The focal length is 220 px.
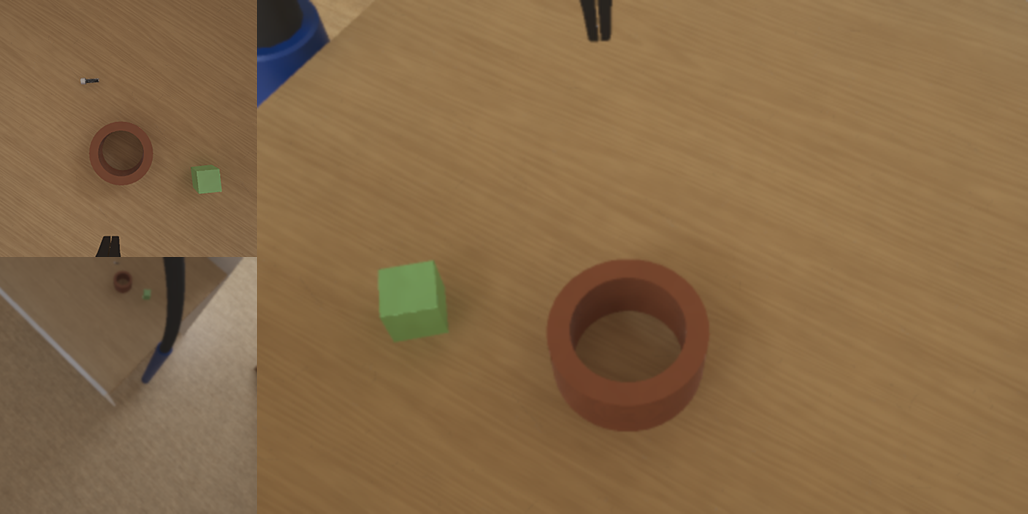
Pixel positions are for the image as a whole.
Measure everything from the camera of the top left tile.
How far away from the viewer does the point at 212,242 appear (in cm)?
40.4

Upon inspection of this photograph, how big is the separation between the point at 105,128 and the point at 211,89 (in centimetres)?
20.5

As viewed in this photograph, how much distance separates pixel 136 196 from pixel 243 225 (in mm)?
203

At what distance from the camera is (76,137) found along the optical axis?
1.339 ft

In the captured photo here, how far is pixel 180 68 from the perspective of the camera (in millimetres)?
399

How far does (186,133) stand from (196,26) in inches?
7.71

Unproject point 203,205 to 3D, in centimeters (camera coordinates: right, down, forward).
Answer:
(13.8, 14.2, 40.3)

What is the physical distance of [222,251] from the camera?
40.4 centimetres

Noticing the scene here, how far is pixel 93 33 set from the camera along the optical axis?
40.3 cm

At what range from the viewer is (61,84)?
40.7 cm

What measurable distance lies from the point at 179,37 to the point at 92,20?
16.5cm

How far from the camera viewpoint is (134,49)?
0.401 m

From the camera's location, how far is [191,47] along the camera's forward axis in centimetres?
39.8

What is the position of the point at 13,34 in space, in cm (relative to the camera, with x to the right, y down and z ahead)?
(-21.7, -17.7, 40.8)
